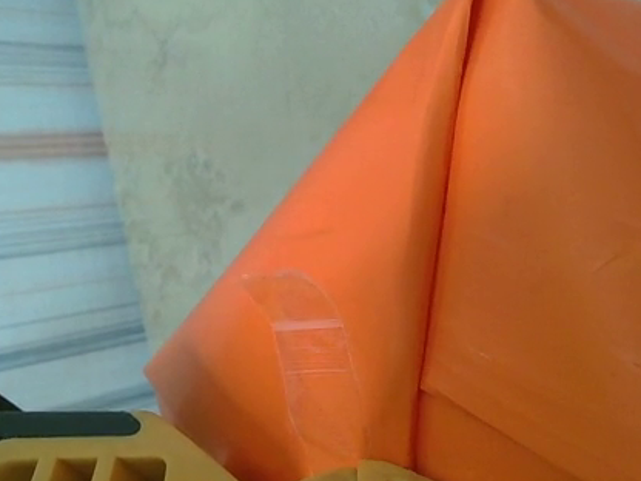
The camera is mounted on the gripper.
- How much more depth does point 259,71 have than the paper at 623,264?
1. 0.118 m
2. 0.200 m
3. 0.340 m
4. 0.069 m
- 3. 0.340 m
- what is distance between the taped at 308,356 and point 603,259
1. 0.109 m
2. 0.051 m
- 2. 0.051 m
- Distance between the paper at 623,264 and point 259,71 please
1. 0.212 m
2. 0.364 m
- 2. 0.364 m
